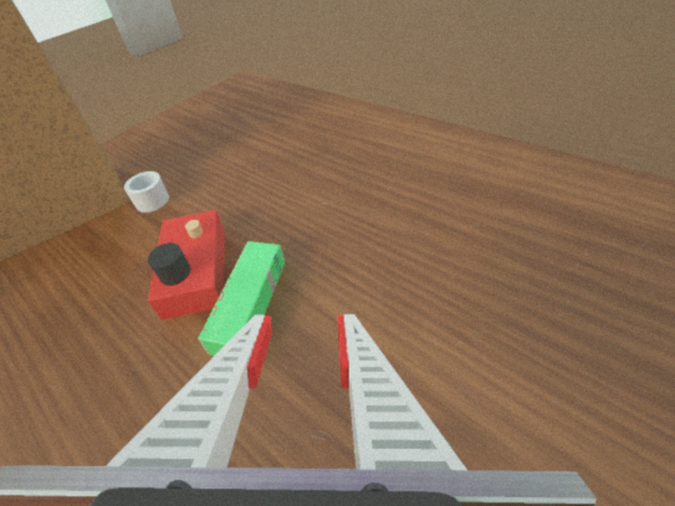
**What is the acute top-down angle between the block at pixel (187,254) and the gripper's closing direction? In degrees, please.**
Approx. 79 deg.

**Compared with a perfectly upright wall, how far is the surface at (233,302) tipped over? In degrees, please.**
Approx. 90 deg.

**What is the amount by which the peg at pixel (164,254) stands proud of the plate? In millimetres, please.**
Approx. 19 millimeters.

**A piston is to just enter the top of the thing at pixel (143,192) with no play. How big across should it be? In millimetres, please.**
Approx. 23 millimeters.

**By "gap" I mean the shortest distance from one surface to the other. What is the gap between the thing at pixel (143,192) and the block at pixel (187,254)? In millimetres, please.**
Approx. 49 millimeters.

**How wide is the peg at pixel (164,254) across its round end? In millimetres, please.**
Approx. 21 millimeters.

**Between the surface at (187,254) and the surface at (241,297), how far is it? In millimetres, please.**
Approx. 59 millimeters.

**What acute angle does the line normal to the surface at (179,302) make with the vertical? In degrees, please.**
Approx. 90 deg.

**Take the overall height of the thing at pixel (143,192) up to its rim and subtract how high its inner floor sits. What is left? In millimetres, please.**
Approx. 20 millimeters.

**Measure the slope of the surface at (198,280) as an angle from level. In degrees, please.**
Approx. 0 deg.

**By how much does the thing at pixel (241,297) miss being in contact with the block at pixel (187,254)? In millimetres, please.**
Approx. 5 millimeters.

